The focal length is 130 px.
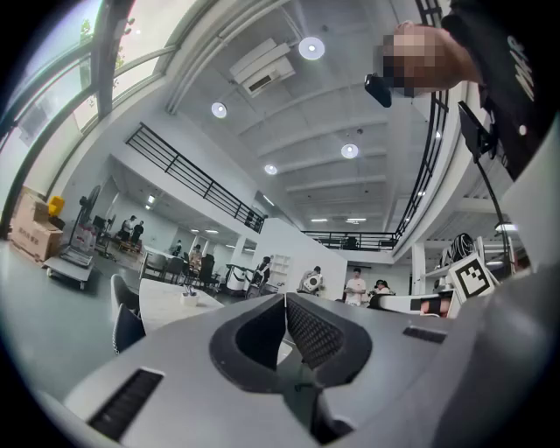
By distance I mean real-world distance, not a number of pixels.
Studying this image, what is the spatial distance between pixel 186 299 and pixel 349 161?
5.87 m

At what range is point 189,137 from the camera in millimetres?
3272

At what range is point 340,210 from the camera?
292.03 inches

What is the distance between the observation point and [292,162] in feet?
17.78

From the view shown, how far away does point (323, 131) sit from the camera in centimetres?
383.9

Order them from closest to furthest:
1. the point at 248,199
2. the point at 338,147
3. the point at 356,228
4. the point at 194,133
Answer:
the point at 194,133 < the point at 338,147 < the point at 248,199 < the point at 356,228

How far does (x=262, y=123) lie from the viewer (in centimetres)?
405.2

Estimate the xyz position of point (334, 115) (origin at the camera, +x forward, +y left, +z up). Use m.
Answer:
(3.246, -1.601, 3.423)

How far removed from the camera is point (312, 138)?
4.19 meters

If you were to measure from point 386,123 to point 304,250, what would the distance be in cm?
495.0

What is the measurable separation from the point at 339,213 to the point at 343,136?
4.83 m

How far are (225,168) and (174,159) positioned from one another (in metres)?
1.85

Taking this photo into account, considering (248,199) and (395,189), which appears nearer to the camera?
(395,189)

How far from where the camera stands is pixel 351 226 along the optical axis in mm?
8087

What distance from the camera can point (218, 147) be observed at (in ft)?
13.64

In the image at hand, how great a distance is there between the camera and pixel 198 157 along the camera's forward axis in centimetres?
361.7

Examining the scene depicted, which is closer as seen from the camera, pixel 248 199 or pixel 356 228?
pixel 248 199

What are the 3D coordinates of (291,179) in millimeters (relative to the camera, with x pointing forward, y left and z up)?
(6384, -431, 2299)

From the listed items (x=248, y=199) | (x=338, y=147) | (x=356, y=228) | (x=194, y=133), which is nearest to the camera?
(x=194, y=133)

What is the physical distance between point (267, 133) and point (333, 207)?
17.254ft

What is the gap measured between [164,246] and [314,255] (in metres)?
7.17

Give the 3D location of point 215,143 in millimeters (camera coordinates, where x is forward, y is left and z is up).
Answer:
(4015, 2451, 3001)

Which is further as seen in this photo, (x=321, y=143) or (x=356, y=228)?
(x=356, y=228)
